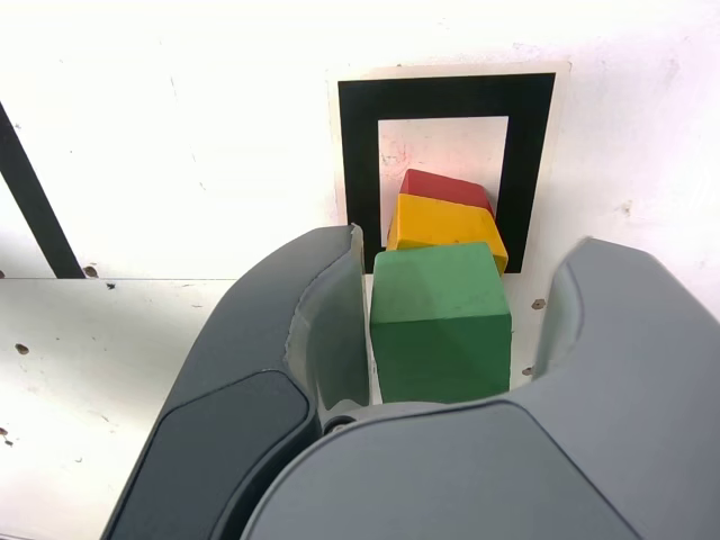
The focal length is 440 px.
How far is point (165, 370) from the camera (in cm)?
31.8
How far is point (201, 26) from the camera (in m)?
0.193
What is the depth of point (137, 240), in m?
0.258
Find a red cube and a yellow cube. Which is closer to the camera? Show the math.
Red cube: at (421, 185), depth ≈ 20.9 cm
Yellow cube: at (425, 222), depth ≈ 17.8 cm
Comparison: 17.8 < 20.9
Answer: yellow cube
